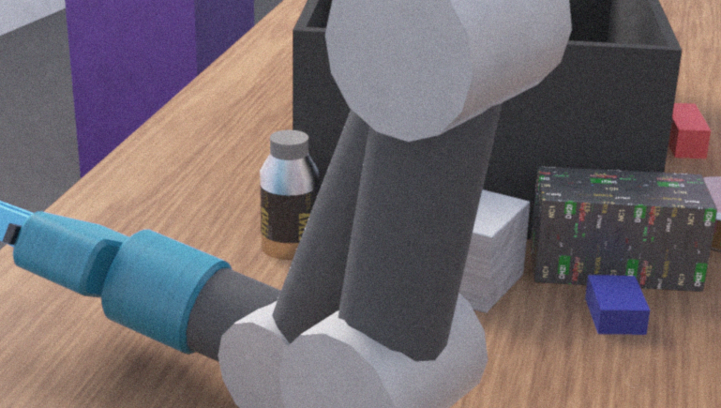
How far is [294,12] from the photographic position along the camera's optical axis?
155.8cm

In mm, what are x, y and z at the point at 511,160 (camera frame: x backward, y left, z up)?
(-958, -122, 35)

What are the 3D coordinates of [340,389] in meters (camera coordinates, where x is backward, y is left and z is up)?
(-0.576, 0.010, -0.090)

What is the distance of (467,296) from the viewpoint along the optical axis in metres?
0.880

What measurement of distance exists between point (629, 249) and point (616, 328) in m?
0.076

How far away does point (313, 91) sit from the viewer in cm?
94.9

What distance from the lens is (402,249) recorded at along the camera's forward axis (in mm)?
541

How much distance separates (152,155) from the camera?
112.7 cm

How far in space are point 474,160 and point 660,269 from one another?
16.91 inches

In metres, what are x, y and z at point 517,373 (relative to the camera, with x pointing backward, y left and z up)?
(-0.807, -0.107, -0.115)

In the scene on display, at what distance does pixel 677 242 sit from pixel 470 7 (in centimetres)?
48.4

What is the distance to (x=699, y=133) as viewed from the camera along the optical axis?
3.736 feet

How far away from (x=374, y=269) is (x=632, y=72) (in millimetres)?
438

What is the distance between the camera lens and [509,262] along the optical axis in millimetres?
896

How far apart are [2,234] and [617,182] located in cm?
45.8

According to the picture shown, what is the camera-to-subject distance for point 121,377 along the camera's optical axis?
0.793m

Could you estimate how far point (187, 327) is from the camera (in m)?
0.742
